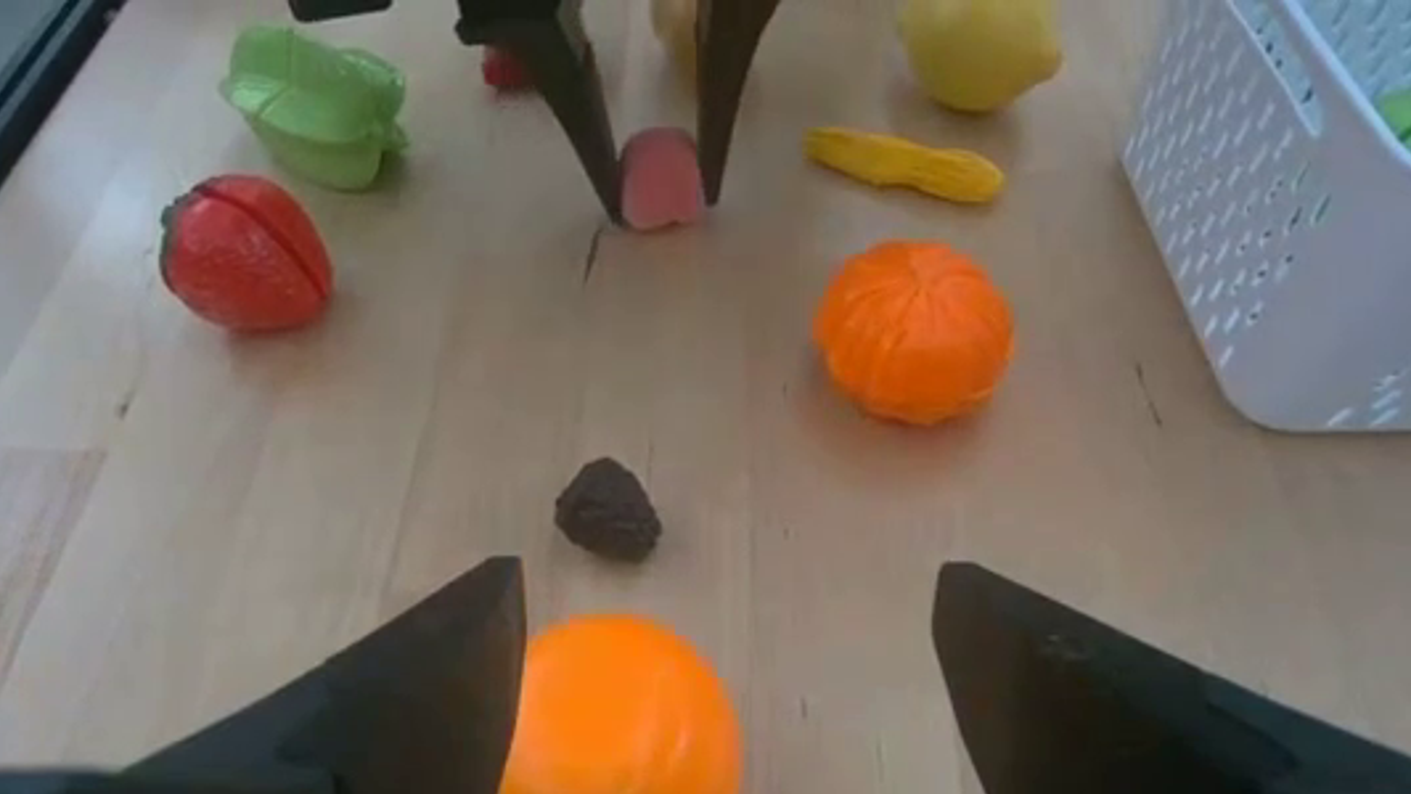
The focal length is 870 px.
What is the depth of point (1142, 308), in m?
0.26
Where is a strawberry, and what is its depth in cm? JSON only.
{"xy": [242, 252], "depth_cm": 24.8}
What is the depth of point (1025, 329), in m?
0.26
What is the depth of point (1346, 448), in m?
0.23
